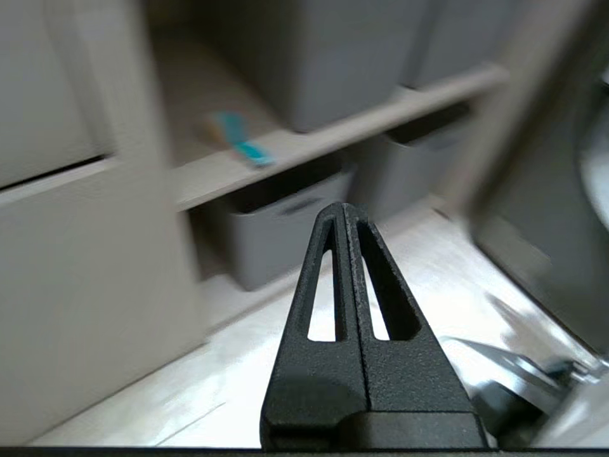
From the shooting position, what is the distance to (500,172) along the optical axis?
3.387 feet

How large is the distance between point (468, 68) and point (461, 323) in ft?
1.880

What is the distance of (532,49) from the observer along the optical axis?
2.664 feet

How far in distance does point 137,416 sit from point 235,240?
0.399 metres

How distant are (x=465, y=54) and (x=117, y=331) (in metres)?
0.762

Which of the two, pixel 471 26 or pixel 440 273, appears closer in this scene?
pixel 471 26

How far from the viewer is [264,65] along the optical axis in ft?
2.214

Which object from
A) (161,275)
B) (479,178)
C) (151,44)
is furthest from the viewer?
(479,178)

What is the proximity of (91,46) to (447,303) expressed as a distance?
3.017 feet

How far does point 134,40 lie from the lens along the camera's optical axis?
36.8 centimetres

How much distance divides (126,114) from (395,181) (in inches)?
24.68

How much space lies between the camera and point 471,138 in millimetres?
972

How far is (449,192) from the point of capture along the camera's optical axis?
1159 millimetres

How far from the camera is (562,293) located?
0.976 meters

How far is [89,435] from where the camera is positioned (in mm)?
785

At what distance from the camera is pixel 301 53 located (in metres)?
0.564

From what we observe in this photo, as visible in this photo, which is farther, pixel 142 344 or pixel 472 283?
pixel 472 283

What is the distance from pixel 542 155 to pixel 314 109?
555 mm

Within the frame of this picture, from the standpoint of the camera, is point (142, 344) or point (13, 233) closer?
point (13, 233)

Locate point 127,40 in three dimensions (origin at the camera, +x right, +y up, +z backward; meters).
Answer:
(-0.155, 0.165, -0.364)

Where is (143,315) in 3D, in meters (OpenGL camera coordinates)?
(-0.264, -0.142, -0.677)

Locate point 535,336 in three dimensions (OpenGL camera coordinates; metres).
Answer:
(0.552, -0.258, -0.986)

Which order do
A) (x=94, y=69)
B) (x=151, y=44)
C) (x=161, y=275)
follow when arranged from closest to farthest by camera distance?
1. (x=94, y=69)
2. (x=161, y=275)
3. (x=151, y=44)
